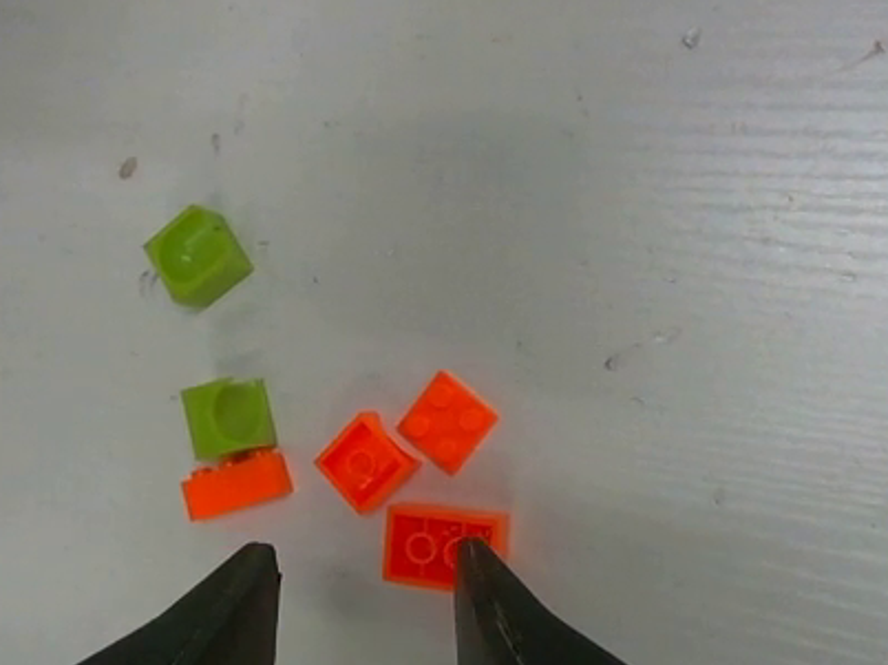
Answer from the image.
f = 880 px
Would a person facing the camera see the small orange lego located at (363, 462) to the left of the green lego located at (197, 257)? Yes
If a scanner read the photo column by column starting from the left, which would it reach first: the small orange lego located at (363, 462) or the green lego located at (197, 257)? The green lego
